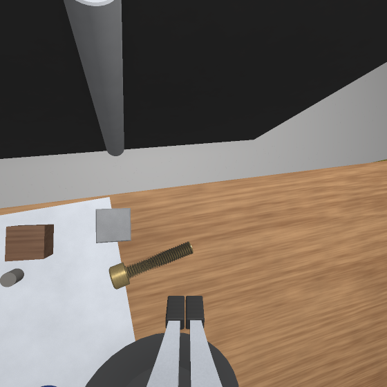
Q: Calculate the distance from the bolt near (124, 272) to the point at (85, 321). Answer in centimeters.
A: roughly 8.9 cm
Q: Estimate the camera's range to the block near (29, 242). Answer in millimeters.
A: About 290 mm from the camera.
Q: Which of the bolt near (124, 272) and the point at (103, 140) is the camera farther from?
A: The point at (103, 140) is further away.
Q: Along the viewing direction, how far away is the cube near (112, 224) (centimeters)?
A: The camera is 31.3 cm from the cube near (112, 224).
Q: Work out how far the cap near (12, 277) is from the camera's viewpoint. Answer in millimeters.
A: Estimated at 295 mm.
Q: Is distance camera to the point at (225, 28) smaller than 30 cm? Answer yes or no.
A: no
